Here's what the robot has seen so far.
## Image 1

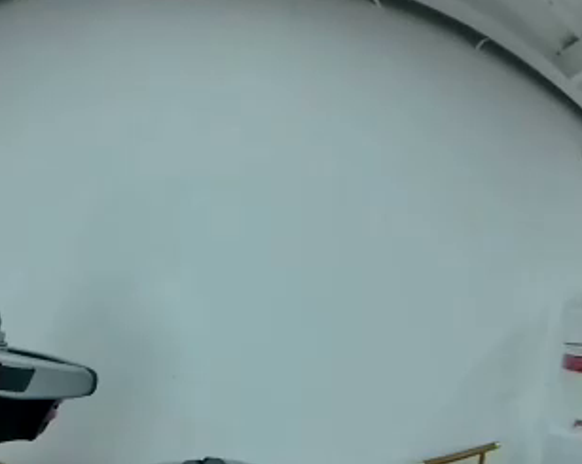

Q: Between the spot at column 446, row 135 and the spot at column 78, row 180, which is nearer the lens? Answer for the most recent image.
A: spot at column 78, row 180
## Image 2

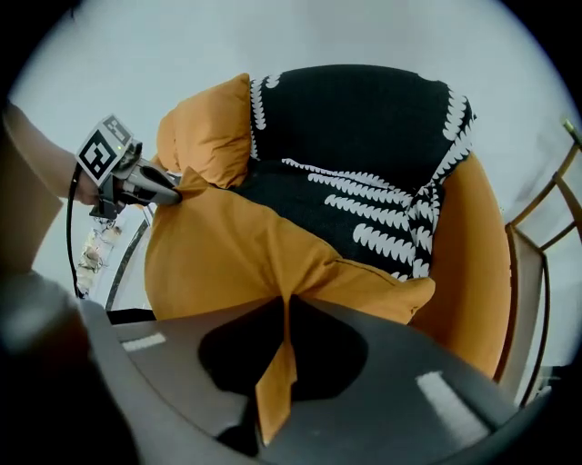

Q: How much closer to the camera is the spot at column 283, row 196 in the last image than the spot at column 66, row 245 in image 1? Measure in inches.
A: 12.4
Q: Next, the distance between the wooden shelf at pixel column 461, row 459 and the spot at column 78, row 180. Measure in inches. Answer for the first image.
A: 61.6
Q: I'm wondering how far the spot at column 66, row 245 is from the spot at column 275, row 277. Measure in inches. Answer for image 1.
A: 25.2
